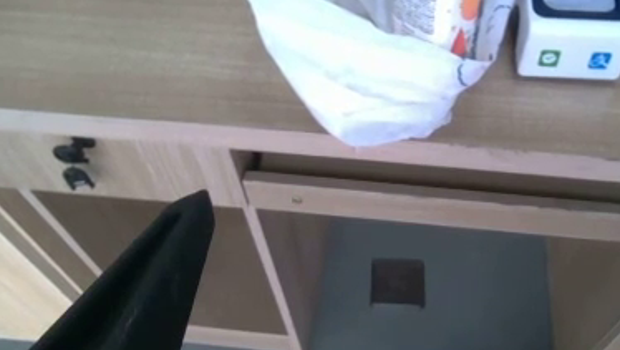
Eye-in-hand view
1. Compared with the spot at (367, 136), is the spot at (292, 161) farther from the camera? Yes or no?
yes
2. What's the distance to the spot at (241, 183) from the camera position? Tell me briefly.
Depth: 57.0 centimeters.
3. The spot at (68, 261) — depth? Tell me briefly.
Estimated at 82.4 centimeters.
4. depth from camera for the spot at (166, 276)
Tell me briefly.
Approximately 10.4 centimeters.
5. How far does the camera sit from the spot at (569, 141)? Tell me briefly.
44.5 centimeters from the camera.
6. Give the depth of the spot at (534, 266) relative to the camera. Tell me briefly.
112.4 centimeters, roughly.
7. dist the spot at (68, 261) to the spot at (534, 266)? Tell me briefly.
About 89.0 centimeters.
